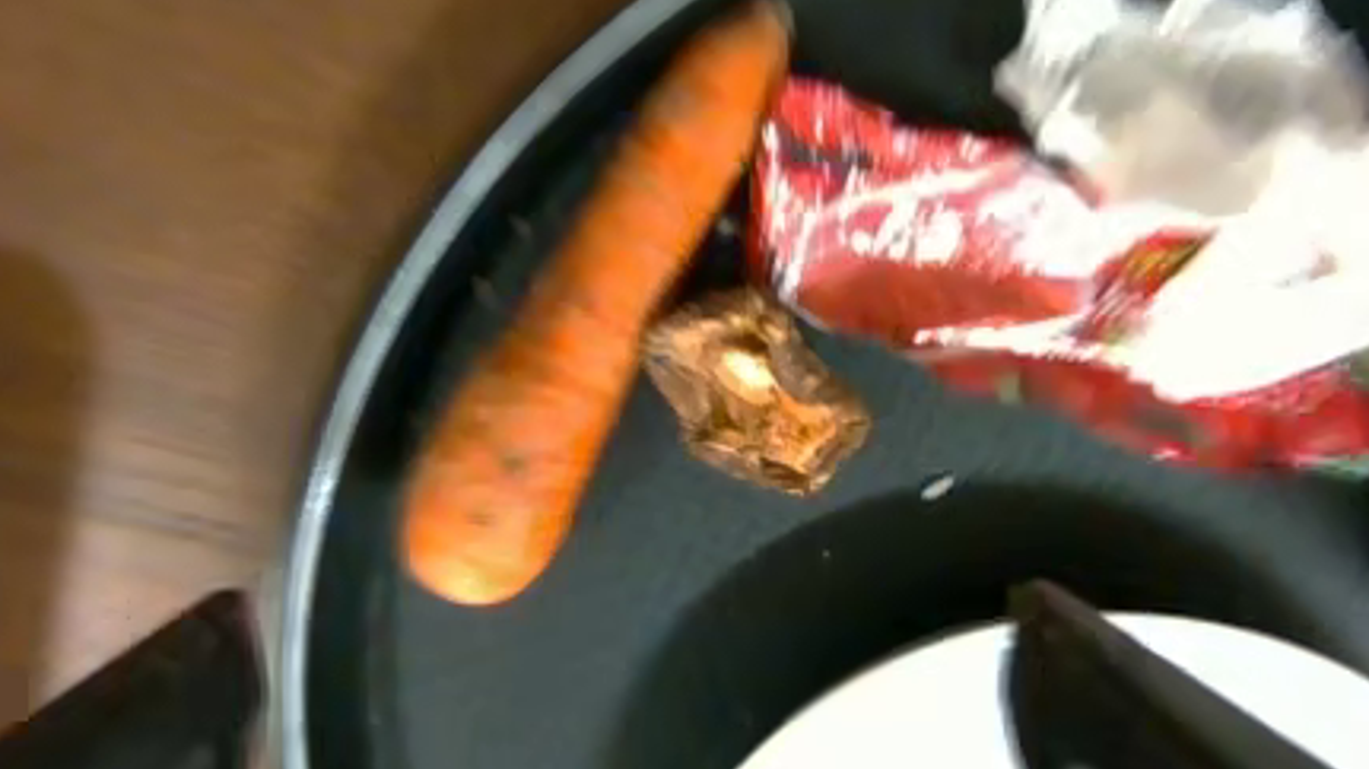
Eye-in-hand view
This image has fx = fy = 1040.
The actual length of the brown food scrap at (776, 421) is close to 4 centimetres.
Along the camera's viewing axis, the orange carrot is 19 centimetres out.
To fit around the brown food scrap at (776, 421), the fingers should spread 3 centimetres.
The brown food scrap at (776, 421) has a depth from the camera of 19 centimetres.
